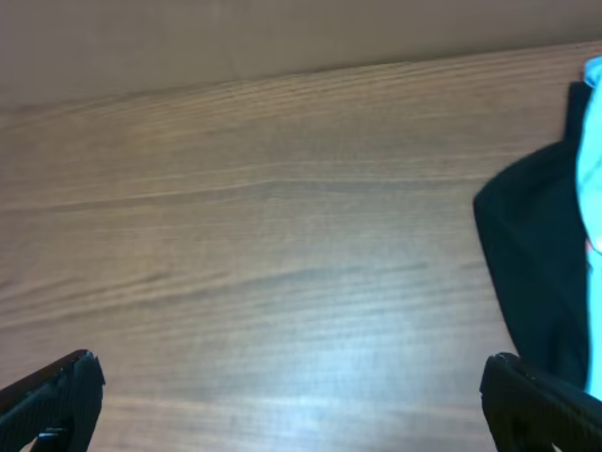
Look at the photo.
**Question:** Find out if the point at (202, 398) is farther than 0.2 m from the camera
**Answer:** Yep

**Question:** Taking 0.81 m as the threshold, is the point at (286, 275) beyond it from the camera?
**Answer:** Nope

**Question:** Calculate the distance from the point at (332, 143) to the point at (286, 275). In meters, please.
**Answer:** 0.160

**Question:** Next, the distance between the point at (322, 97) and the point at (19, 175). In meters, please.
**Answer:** 0.398

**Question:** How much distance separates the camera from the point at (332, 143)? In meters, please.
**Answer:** 0.458

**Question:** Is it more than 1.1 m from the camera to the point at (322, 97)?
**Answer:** Nope

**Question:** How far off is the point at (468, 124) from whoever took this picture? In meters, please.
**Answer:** 0.443

